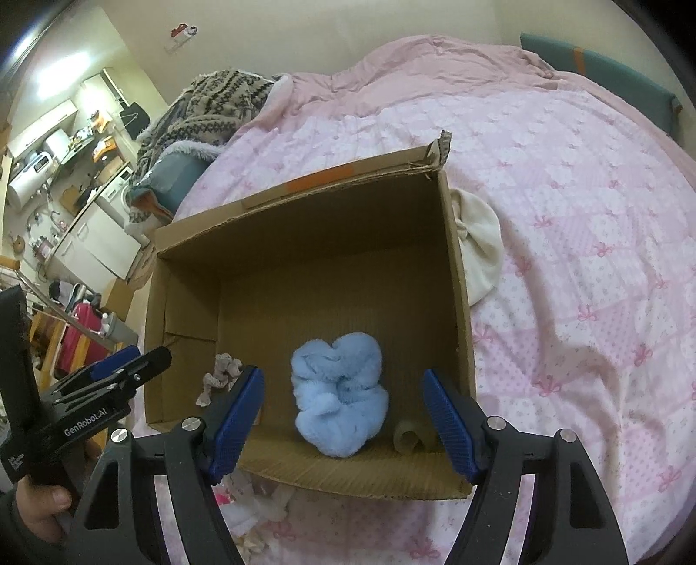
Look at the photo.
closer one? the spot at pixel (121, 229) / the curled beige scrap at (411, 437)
the curled beige scrap at (411, 437)

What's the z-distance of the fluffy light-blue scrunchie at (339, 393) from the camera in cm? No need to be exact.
20 cm

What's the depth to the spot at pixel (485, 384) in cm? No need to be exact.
20 cm

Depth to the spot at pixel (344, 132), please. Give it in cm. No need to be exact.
63 cm

